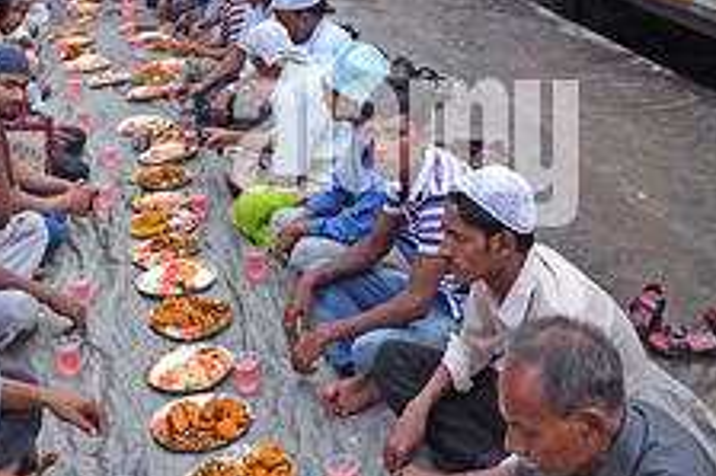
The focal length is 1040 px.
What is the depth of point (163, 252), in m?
5.059
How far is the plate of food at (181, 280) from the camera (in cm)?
475.0
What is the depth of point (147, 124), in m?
6.748
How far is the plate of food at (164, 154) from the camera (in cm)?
625.8
